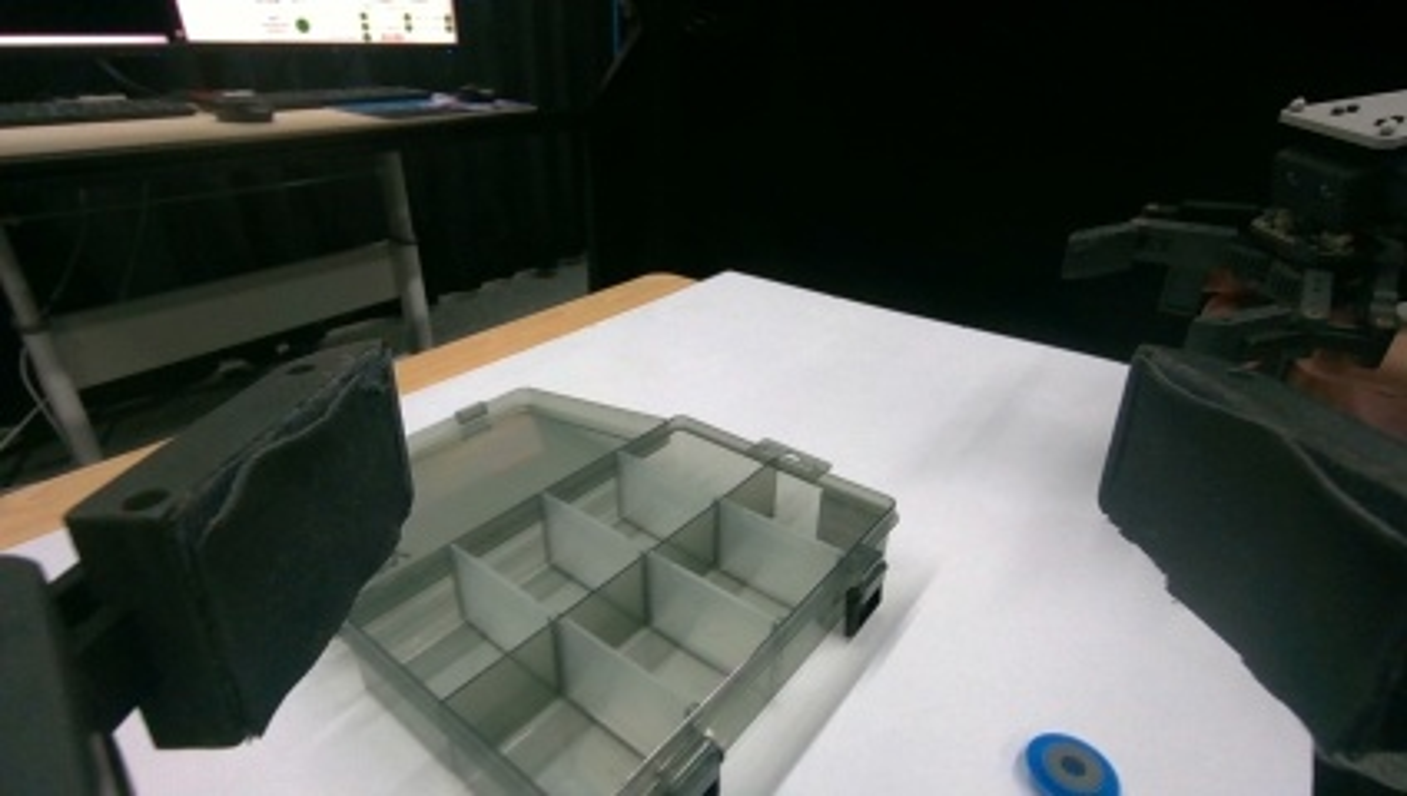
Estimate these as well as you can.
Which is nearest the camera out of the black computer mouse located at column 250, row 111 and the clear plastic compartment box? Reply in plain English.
The clear plastic compartment box, by the look of it.
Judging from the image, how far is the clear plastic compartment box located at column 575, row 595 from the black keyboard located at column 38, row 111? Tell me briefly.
Somewhere around 58.1 inches.
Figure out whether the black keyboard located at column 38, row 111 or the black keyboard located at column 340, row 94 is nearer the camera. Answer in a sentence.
It's the black keyboard located at column 38, row 111.
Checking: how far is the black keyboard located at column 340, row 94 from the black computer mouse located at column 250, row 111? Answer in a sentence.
I'd say 13.1 inches.
